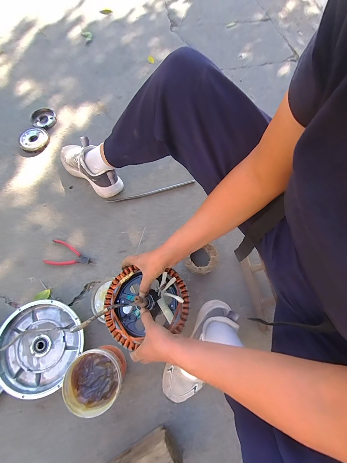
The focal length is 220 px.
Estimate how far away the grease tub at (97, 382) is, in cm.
52.6
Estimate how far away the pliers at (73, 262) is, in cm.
64.9
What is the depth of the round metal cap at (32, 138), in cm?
79.0
